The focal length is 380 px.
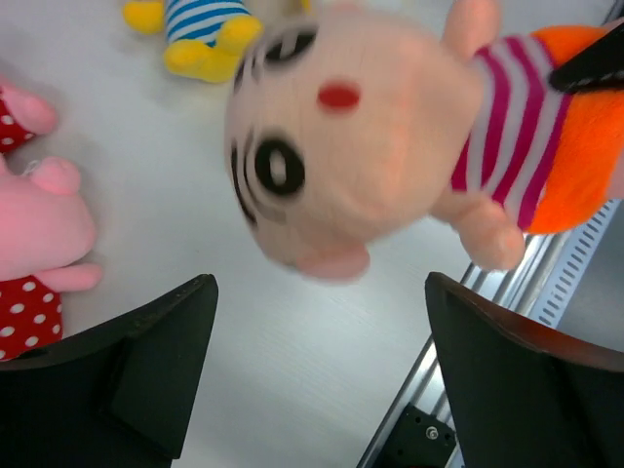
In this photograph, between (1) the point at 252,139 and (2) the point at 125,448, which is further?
(1) the point at 252,139

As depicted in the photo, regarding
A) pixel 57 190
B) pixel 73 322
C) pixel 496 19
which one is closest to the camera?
pixel 496 19

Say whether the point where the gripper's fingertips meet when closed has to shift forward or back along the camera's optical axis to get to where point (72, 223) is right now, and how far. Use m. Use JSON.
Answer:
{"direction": "forward", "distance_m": 0.185}

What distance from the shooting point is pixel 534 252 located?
458mm

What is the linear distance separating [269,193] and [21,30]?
16.68 inches

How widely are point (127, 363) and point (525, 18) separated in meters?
0.578

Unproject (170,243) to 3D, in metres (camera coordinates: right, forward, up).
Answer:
(-0.154, 0.399, -0.009)

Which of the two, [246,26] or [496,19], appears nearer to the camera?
[496,19]

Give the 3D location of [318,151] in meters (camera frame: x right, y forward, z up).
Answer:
(0.000, 0.131, 0.029)

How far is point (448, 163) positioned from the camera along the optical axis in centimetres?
13.8

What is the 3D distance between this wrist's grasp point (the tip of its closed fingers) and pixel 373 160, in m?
0.052

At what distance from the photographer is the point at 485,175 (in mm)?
142

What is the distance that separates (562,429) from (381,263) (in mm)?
368

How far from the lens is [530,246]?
458mm

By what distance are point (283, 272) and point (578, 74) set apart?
1.069 feet

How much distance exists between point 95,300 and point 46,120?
0.182 metres

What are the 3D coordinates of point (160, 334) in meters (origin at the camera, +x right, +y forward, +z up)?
(-0.041, 0.098, -0.026)

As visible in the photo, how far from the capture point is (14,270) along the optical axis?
1.029 ft

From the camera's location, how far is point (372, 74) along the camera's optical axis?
125 mm

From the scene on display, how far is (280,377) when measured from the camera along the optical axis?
1.341ft

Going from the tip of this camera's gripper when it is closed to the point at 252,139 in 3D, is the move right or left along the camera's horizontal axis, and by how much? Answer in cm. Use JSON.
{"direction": "left", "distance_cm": 2.4}

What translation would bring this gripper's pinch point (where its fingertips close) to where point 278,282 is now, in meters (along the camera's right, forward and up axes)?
(-0.043, 0.264, -0.032)

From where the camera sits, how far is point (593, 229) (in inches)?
18.48

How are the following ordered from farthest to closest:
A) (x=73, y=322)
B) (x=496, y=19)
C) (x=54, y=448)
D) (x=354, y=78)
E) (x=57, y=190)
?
(x=73, y=322)
(x=57, y=190)
(x=496, y=19)
(x=354, y=78)
(x=54, y=448)

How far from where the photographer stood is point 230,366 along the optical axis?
0.402 m

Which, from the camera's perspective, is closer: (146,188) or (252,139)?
(252,139)

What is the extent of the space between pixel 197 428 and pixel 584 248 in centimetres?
49.7
